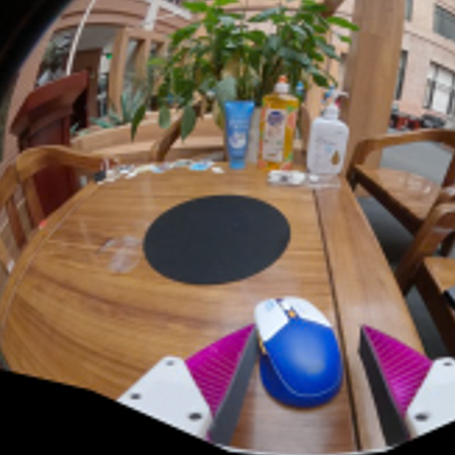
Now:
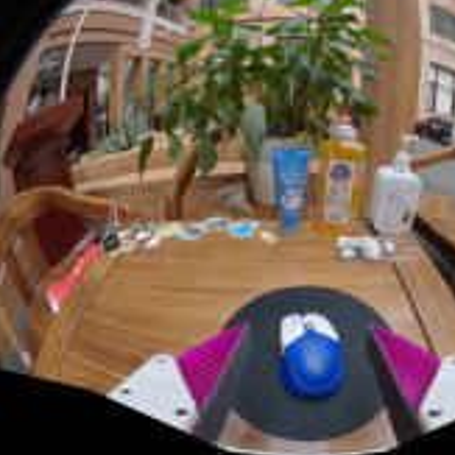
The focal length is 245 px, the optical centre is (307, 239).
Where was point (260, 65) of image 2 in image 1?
[240, 47]
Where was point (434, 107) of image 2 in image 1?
[430, 105]
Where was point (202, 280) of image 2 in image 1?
[159, 192]
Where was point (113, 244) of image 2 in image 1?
[100, 177]
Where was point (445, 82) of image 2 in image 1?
[444, 82]
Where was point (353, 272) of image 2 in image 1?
[276, 191]
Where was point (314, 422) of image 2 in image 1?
[198, 270]
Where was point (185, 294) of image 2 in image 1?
[144, 199]
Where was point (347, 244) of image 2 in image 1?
[277, 173]
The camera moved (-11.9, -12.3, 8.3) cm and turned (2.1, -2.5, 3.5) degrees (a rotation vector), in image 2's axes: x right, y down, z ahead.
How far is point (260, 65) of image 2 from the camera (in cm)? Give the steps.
Match in image 1: (240, 47)
Lens distortion: too large to triangulate
Depth by eye ≈ 64.1 cm
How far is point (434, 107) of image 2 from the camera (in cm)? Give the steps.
Match in image 1: (430, 105)
Lens distortion: too large to triangulate
Depth by eye ≈ 589.5 cm
